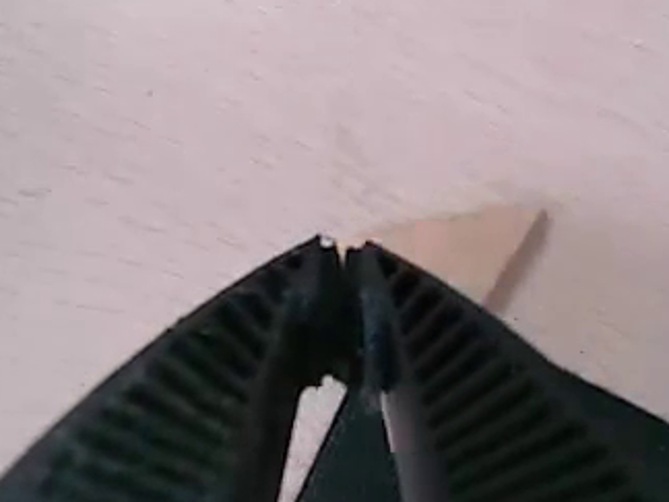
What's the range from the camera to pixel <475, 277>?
About 16.8 cm from the camera.

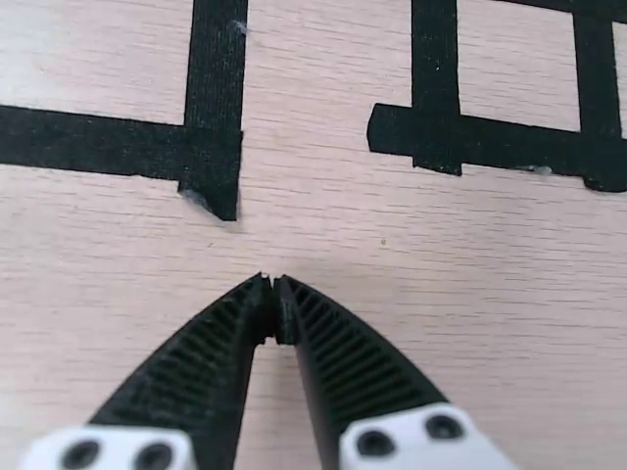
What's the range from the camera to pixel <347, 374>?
About 9.3 cm from the camera.

